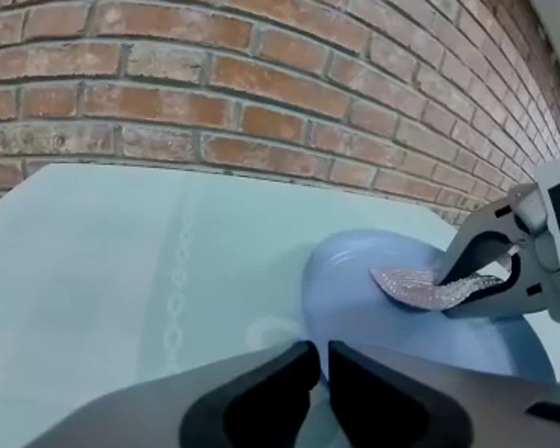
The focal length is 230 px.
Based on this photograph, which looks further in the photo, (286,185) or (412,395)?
(286,185)

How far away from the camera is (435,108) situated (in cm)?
40.1

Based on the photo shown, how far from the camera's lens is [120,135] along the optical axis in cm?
30.6

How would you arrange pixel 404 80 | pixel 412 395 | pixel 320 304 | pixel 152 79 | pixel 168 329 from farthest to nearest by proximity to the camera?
pixel 404 80
pixel 152 79
pixel 320 304
pixel 168 329
pixel 412 395

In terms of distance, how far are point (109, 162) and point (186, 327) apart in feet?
1.06

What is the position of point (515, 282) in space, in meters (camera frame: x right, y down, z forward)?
(0.174, 0.043, 0.114)

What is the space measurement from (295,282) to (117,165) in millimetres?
329

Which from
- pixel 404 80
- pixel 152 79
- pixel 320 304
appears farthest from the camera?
pixel 404 80

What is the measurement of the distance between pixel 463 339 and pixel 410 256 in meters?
0.11

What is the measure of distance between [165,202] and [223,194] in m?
0.08

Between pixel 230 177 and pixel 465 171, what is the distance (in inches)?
25.10

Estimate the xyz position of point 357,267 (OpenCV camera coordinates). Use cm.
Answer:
(7.5, 4.2, 20.9)

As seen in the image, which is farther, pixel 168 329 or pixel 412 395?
pixel 168 329

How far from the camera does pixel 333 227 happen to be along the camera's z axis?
0.30 m

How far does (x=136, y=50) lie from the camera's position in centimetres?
25.3

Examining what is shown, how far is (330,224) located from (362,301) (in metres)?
0.14

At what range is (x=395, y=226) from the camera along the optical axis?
14.03 inches

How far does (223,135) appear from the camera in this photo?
1.146ft

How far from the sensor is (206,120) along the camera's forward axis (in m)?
0.33

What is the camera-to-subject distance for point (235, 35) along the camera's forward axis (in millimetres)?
275

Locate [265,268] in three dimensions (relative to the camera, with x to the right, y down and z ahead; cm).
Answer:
(-1.3, 4.0, 20.1)

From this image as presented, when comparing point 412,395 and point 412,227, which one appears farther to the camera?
point 412,227

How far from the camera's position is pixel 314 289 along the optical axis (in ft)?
0.59
